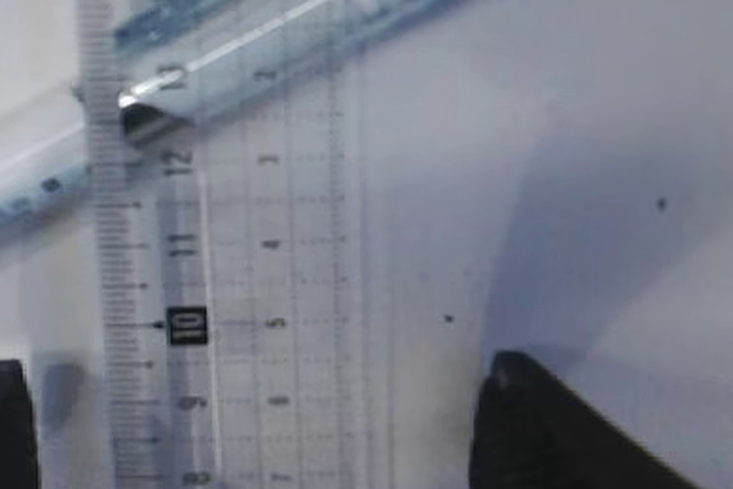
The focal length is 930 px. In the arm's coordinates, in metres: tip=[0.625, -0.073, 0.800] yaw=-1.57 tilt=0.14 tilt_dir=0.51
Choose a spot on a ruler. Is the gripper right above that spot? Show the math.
Ruler: at (247, 402)
Where the gripper would land: (249, 373)
Error right in the image ~ -0.001 m
Error up in the image ~ -0.004 m
Image right, in the arm's axes = (cos(yaw), sin(yaw)) = (cos(-1.57), sin(-1.57)) = (0.001, -1.000)
Image up, in the arm's axes = (-sin(yaw), cos(yaw)) = (1.000, 0.001)
Move = error right * image right + error up * image up = -0.001 * (0.001, -1.000) + (-0.004) * (1.000, 0.001) = (-0.004, 0.001) m
New position = tip + move = (0.625, -0.073) + (-0.004, 0.001) = (0.621, -0.072) m
Distance to move = sqrt((-0.004)**2 + 0.001**2) = 0.004 m
Lined up (within 0.02 m)? 0.004 < 0.02, so yes
